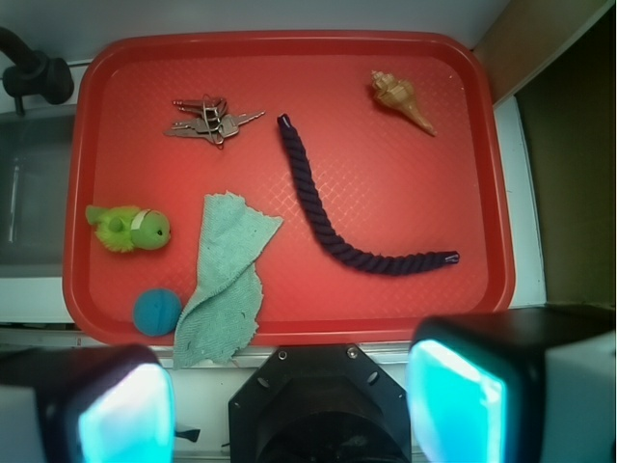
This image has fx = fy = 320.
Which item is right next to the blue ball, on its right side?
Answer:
The green cloth
Please tell me the depth of pixel (118, 338) as seen from the camera.
Answer:
0.27 metres
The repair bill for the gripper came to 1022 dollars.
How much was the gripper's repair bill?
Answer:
1022 dollars
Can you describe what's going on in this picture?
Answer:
A robot's gripper is looking down at an assortment of small objects, including keys, a seashell, a twisted rope, a plush toy, a ball and a cloth. They are spread out with space between most of them, and part of a sink and faucet shows at the left edge.
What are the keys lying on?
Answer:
A red plastic tray
